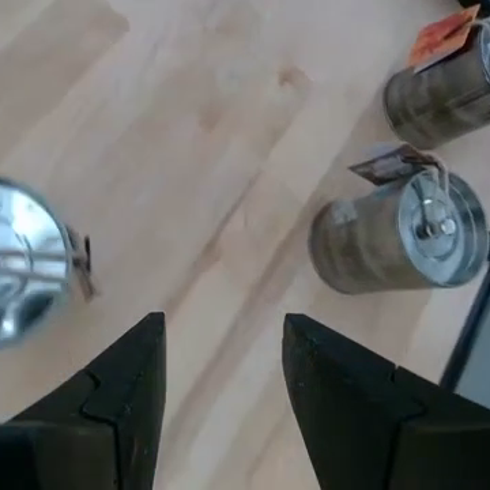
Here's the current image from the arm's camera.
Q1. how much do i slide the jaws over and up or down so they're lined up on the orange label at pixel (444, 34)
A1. Right by 0.193 metres, up by 0.096 metres

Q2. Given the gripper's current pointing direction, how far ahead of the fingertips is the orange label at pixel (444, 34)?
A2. Around 0.278 metres

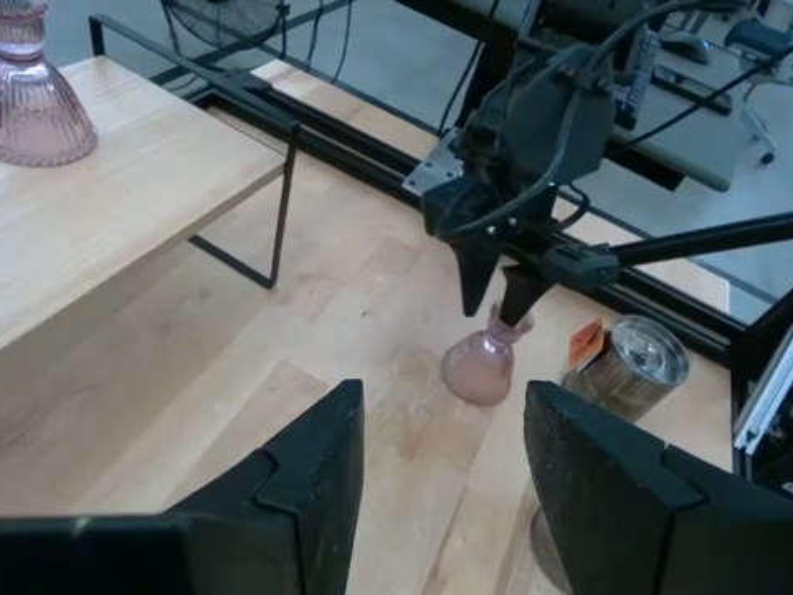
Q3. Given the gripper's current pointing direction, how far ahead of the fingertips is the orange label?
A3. Around 0.357 metres

